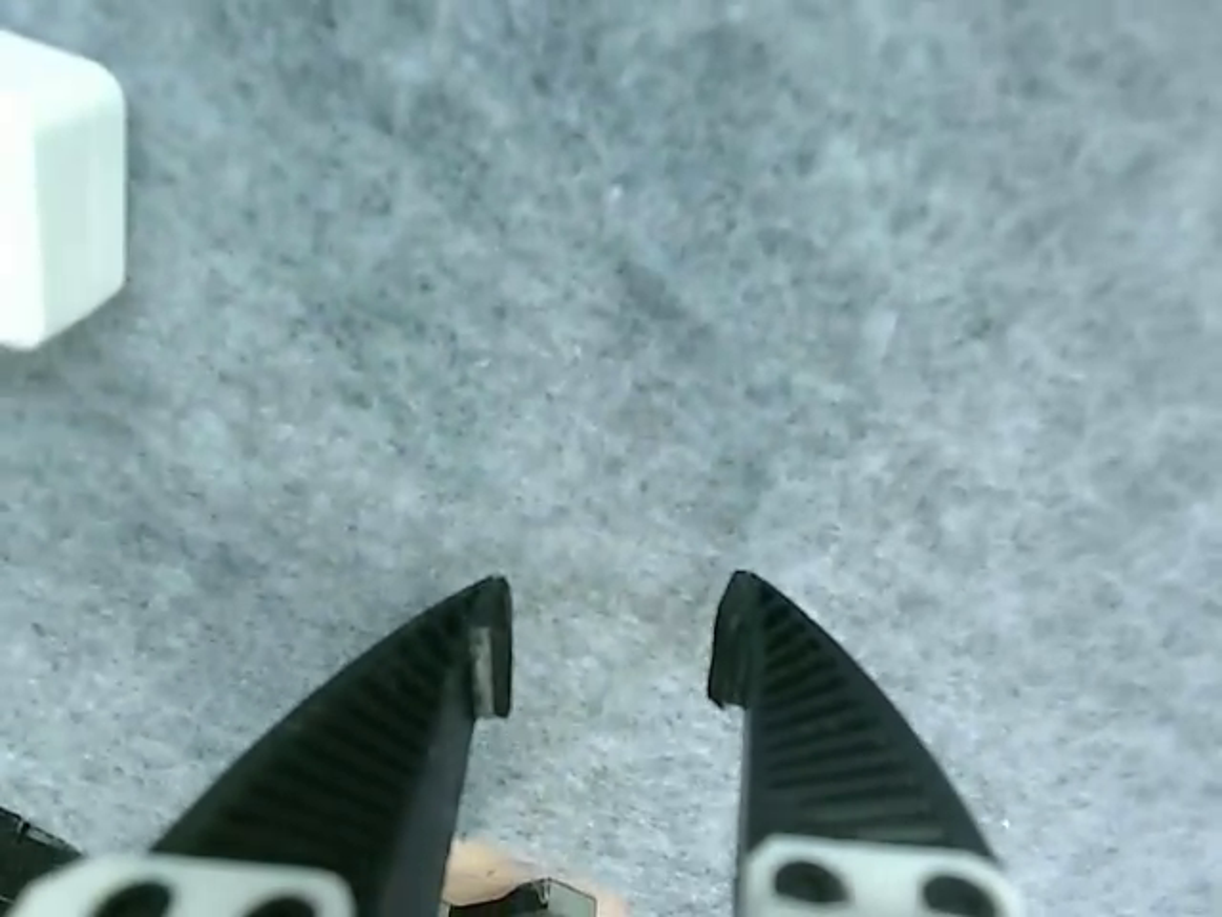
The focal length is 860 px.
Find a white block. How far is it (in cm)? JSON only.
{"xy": [58, 191], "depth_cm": 9.5}
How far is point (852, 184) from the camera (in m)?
0.11
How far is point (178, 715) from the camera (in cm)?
16.2
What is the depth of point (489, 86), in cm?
10.3
